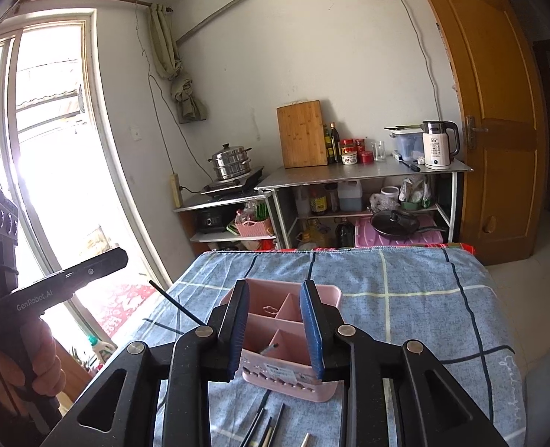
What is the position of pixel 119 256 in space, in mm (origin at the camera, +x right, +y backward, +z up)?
(-133, -161, -28)

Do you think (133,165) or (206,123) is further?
(206,123)

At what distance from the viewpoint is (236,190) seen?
4.406 feet

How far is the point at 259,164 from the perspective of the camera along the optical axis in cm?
169.7

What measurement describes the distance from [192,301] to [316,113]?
132.9 cm

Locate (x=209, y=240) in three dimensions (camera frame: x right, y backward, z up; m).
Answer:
(-0.458, -1.557, -0.118)

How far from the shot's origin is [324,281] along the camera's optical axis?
47.3cm

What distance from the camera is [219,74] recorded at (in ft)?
4.757

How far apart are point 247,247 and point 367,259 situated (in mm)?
1332

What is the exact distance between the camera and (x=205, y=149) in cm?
178.4

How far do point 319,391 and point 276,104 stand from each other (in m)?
1.618

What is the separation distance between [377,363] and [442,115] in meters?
1.684

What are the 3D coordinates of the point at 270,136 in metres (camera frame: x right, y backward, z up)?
(-0.029, -1.576, 0.630)

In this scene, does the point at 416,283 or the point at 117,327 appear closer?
the point at 416,283

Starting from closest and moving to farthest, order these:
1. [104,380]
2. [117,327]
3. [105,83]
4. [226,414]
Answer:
1. [104,380]
2. [226,414]
3. [105,83]
4. [117,327]

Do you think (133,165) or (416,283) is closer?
(416,283)

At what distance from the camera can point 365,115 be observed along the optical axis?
1.297 metres

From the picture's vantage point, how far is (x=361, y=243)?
4.135 feet

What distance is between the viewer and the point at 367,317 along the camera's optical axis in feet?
1.156

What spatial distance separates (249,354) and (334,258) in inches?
14.15

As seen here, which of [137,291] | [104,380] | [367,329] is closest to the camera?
[104,380]

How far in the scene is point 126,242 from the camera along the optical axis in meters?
1.387

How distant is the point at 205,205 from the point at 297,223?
2.110 ft
